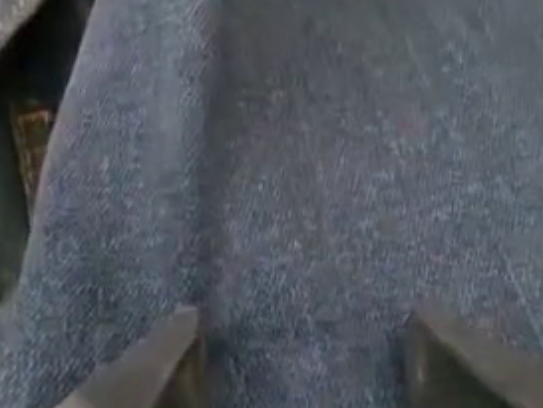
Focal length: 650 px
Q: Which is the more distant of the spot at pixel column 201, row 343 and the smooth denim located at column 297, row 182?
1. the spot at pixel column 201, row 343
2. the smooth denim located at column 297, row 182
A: 2. the smooth denim located at column 297, row 182
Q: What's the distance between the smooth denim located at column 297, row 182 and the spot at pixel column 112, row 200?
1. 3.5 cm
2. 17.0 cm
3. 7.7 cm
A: 1. 3.5 cm
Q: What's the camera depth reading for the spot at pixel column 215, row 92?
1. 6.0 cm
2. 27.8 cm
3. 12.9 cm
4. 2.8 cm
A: 3. 12.9 cm
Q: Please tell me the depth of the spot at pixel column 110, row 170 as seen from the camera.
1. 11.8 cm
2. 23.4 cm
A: 1. 11.8 cm
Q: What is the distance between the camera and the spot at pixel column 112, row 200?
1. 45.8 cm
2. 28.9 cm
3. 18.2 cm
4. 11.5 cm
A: 4. 11.5 cm
